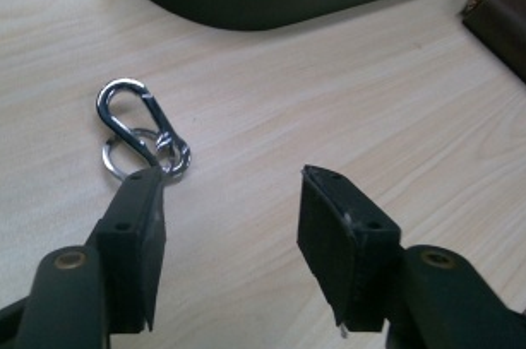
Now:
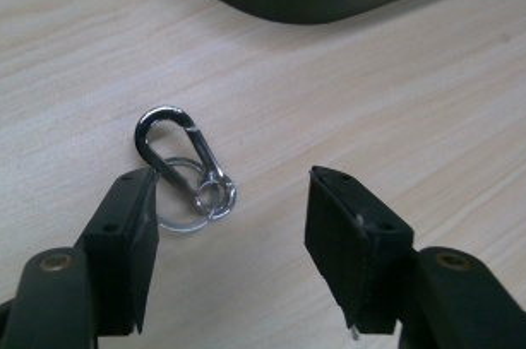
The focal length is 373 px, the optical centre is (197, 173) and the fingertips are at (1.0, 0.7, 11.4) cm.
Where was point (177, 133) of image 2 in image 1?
[137, 108]
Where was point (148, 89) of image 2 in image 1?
[110, 75]
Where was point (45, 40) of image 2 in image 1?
[20, 37]
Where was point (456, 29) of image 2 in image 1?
[375, 38]
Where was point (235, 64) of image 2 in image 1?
[186, 58]
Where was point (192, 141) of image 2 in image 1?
[149, 108]
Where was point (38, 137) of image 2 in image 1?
[12, 110]
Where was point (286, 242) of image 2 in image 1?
[243, 203]
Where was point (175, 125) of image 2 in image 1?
[134, 97]
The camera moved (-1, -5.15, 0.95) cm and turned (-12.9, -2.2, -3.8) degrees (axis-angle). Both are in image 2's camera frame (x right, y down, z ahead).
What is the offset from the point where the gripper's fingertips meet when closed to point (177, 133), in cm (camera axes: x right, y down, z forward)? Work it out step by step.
In image 1: (137, 108)
Lens distortion: small
With the camera's turn undone = (137, 108) rotated by (12.9, 2.2, 3.8) degrees = (156, 13)
Shift in y = 13 - 133 = -120 px
Pixels from centre = 13 - 173 = -160 px
Depth = (focal length * move down - pixels from centre * move ahead) / shift = (373 * (-5.15) - (-160) * 0.95) / (-120) = (-1920.95 - (-152)) / (-120) = -1768.95 / (-120) = 14.7 cm
Right of the camera = (x - centre x) * depth / focal length = (177 - 197) * 14.7 / 373 = -0.8 cm
Down from the camera = (y - centre y) * depth / focal length = (133 - 173) * 14.7 / 373 = -1.6 cm
Offset = (right, down, depth) - fingertips = (-0.8, -1.6, 14.7) - (1.0, 0.7, 11.4) = (-1.8, -2.3, 3.3) cm
Would closing now pinch that exact spot? no
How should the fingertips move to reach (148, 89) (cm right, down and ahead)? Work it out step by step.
In image 1: (110, 75)
Lens distortion: small
With the camera's turn undone = (110, 75) rotated by (12.9, 2.2, 3.8) degrees = (128, -27)
Shift in y = -27 - 89 = -116 px
Pixels from centre = -27 - 173 = -200 px
Depth = (focal length * move down - pixels from centre * move ahead) / shift = (373 * (-5.15) - (-200) * 0.95) / (-116) = (-1920.95 - (-190)) / (-116) = -1730.95 / (-116) = 14.9 cm
Right of the camera = (x - centre x) * depth / focal length = (148 - 197) * 14.9 / 373 = -2.0 cm
Down from the camera = (y - centre y) * depth / focal length = (89 - 173) * 14.9 / 373 = -3.4 cm
Offset = (right, down, depth) - fingertips = (-2.0, -3.4, 14.9) - (1.0, 0.7, 11.4) = (-3.0, -4.1, 3.5) cm
Would closing now pinch that exact spot? no
